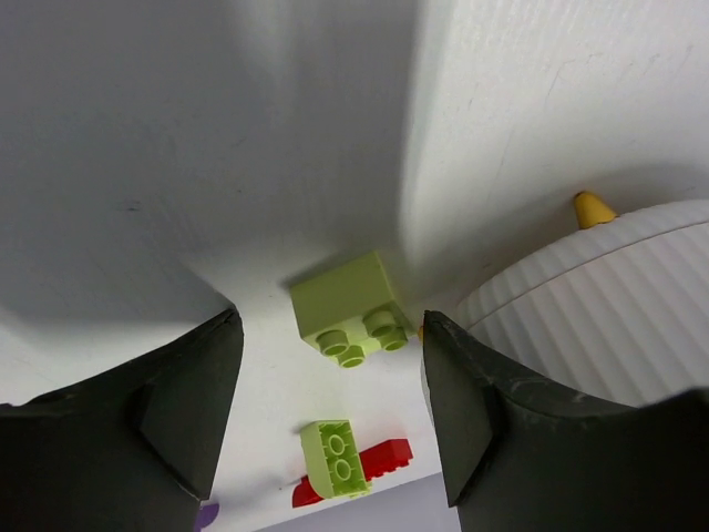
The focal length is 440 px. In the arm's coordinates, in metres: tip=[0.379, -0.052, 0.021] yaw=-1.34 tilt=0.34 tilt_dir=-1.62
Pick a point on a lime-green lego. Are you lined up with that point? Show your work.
Lime-green lego: pixel (349, 305)
Going straight down, the gripper lands at: (330, 319)
Gap right in the picture ~ 0.004 m
Gap up in the picture ~ 0.020 m
Picture right, in the arm's axes = (cos(yaw), sin(yaw)) = (cos(-1.34), sin(-1.34)) = (0.229, -0.973)
Picture up, in the arm's axes = (-sin(yaw), cos(yaw)) = (0.973, 0.229)
Move = gap right * picture right + gap up * picture up = 0.004 * (0.229, -0.973) + 0.020 * (0.973, 0.229) = (0.020, 0.001) m
Target = tip + move = (0.379, -0.052) + (0.020, 0.001) = (0.399, -0.051) m
Distance to move = sqrt(0.020**2 + 0.001**2) = 0.02002 m
Lined up (within 0.02 m)? 0.02002 >= 0.02, so no
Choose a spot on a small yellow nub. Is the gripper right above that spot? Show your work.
Small yellow nub: pixel (591, 207)
Going straight down, the gripper lands at: (330, 319)
Gap right in the picture ~ 0.088 m
Gap up in the picture ~ 0.029 m
Picture right, in the arm's axes = (cos(yaw), sin(yaw)) = (cos(-1.34), sin(-1.34)) = (0.229, -0.973)
Picture up, in the arm's axes = (-sin(yaw), cos(yaw)) = (0.973, 0.229)
Move = gap right * picture right + gap up * picture up = 0.088 * (0.229, -0.973) + 0.029 * (0.973, 0.229) = (0.048, -0.079) m
Target = tip + move = (0.379, -0.052) + (0.048, -0.079) = (0.427, -0.131) m
Distance to move = sqrt(0.048**2 + (-0.079)**2) = 0.092 m
Lined up (within 0.02 m)? 0.092 >= 0.02, so no
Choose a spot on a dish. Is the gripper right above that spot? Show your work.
Dish: pixel (587, 299)
Going straight down, the gripper lands at: (330, 319)
Gap right in the picture ~ 0.069 m
Gap up in the picture ~ 0.025 m
Picture right, in the arm's axes = (cos(yaw), sin(yaw)) = (cos(-1.34), sin(-1.34)) = (0.229, -0.973)
Picture up, in the arm's axes = (-sin(yaw), cos(yaw)) = (0.973, 0.229)
Move = gap right * picture right + gap up * picture up = 0.069 * (0.229, -0.973) + 0.025 * (0.973, 0.229) = (0.040, -0.061) m
Target = tip + move = (0.379, -0.052) + (0.040, -0.061) = (0.419, -0.113) m
Distance to move = sqrt(0.040**2 + (-0.061)**2) = 0.073 m
Lined up (within 0.02 m)? 0.073 >= 0.02, so no
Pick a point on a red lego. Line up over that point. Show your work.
Red lego: pixel (383, 456)
Going straight down, the gripper lands at: (330, 319)
Gap right in the picture ~ 0.041 m
Gap up in the picture ~ -0.306 m
Picture right, in the arm's axes = (cos(yaw), sin(yaw)) = (cos(-1.34), sin(-1.34)) = (0.229, -0.973)
Picture up, in the arm's axes = (-sin(yaw), cos(yaw)) = (0.973, 0.229)
Move = gap right * picture right + gap up * picture up = 0.041 * (0.229, -0.973) + (-0.306) * (0.973, 0.229) = (-0.288, -0.110) m
Target = tip + move = (0.379, -0.052) + (-0.288, -0.110) = (0.091, -0.162) m
Distance to move = sqrt((-0.288)**2 + (-0.110)**2) = 0.308 m
Lined up before moving (within 0.02 m)? 0.308 >= 0.02, so no
